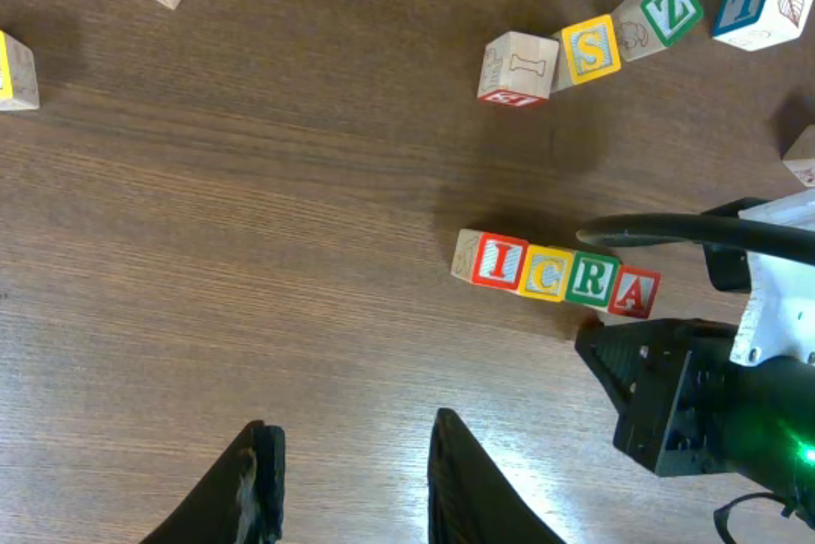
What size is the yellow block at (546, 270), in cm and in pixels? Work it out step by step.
Actual size ≈ 3.0 cm
Edges: (539, 299), (552, 249)
Size in the image = √((552 − 539)² + (299 − 249)²) = 52 px
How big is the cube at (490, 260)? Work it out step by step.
Actual size ≈ 3.9 cm
Edges: (454, 253), (521, 266)
Size in the image = √((521 − 454)² + (266 − 253)²) = 68 px
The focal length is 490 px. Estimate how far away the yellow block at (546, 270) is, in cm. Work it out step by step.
Depth = focal length × actual size ÷ size in the image = 490 × 3.0 ÷ 52 = 28.3 cm
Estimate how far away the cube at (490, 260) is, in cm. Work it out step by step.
Depth = focal length × actual size ÷ size in the image = 490 × 3.9 ÷ 68 = 28.1 cm
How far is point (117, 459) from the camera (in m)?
0.29
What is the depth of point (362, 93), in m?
0.28
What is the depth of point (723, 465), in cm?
22.3
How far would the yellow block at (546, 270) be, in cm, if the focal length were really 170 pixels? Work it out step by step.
Depth = focal length × actual size ÷ size in the image = 170 × 3.0 ÷ 52 = 9.8 cm
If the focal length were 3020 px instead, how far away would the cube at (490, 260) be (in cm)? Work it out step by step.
Depth = focal length × actual size ÷ size in the image = 3020 × 3.9 ÷ 68 = 173.2 cm
